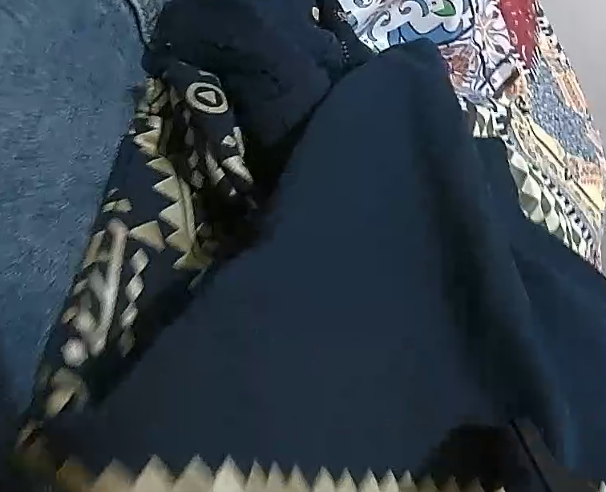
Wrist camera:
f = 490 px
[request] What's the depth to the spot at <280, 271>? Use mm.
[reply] 105
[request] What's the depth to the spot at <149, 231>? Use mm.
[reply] 111
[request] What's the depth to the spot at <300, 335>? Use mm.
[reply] 101
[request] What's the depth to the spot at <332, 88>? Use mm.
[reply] 141
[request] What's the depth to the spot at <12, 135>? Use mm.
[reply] 94
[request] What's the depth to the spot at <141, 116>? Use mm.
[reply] 128
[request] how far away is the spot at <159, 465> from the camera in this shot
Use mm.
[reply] 75
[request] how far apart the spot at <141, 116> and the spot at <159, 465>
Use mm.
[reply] 92
